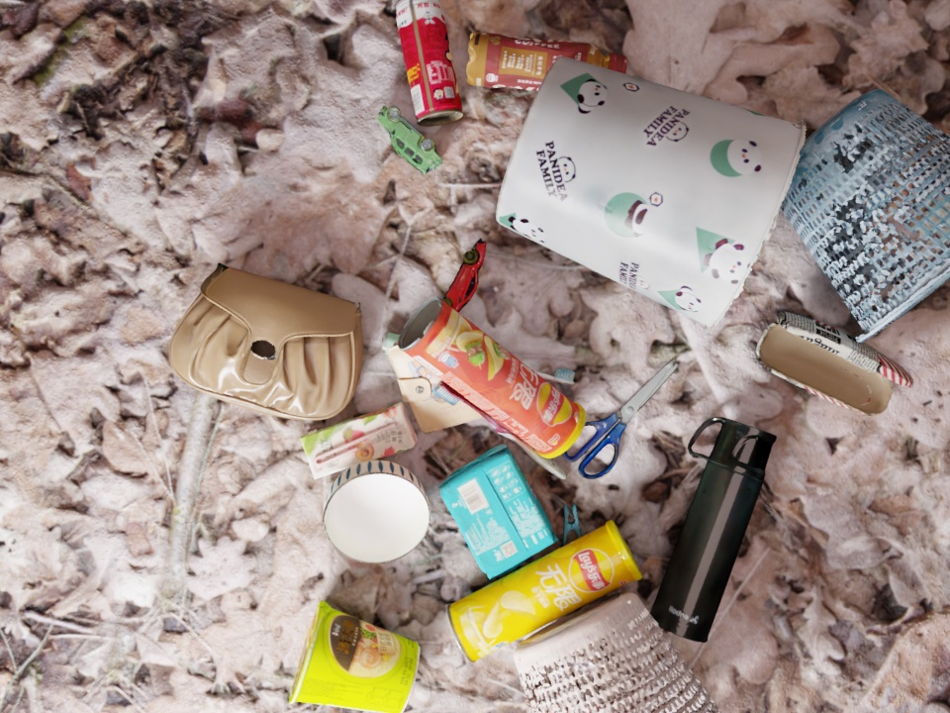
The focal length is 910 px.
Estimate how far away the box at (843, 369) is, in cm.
100.2
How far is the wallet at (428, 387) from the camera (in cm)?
101.8
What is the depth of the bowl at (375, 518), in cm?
100.8
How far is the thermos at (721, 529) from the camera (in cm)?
102.2
